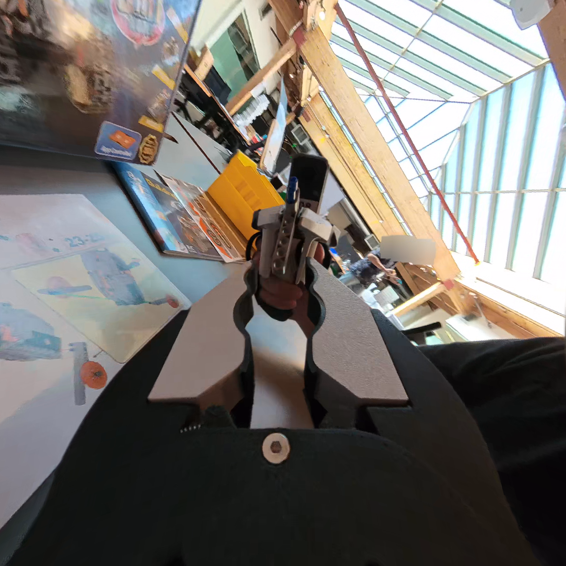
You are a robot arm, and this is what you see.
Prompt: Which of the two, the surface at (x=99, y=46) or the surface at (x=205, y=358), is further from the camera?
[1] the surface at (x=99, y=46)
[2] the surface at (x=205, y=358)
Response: [1]

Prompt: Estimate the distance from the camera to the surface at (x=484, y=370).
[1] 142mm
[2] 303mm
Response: [2]

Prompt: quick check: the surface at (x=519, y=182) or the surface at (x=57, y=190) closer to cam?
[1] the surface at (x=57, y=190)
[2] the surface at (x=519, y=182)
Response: [1]

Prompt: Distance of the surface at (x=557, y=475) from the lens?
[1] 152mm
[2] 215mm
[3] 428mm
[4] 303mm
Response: [2]

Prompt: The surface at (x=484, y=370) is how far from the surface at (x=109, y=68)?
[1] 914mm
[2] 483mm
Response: [2]

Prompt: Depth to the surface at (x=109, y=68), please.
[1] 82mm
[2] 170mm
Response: [2]

